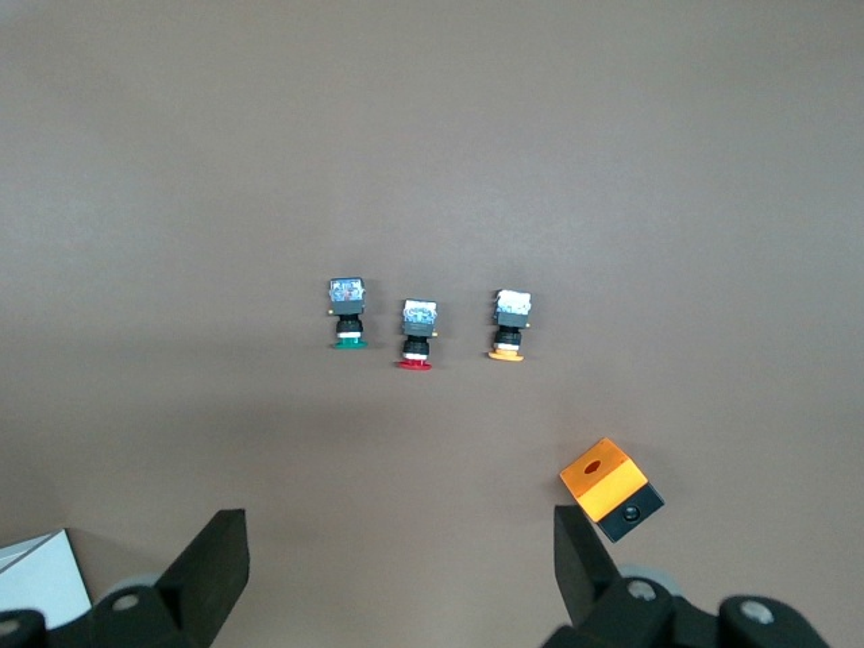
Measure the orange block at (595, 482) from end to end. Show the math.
Actual size ≈ 6.9 cm
Edges: (576, 499), (628, 457)
Size in pixels = sqrt((628 - 576)^2 + (499 - 457)^2) = 67 px
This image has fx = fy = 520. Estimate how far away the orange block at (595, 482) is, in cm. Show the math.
Distance from the camera = focal length * actual size / size in pixels = 520 * 6.9 / 67 = 53.6 cm
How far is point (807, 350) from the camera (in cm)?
60.6
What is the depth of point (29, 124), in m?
0.572
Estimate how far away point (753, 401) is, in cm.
61.2
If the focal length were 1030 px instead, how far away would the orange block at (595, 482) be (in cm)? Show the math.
Distance from the camera = focal length * actual size / size in pixels = 1030 * 6.9 / 67 = 106.1 cm
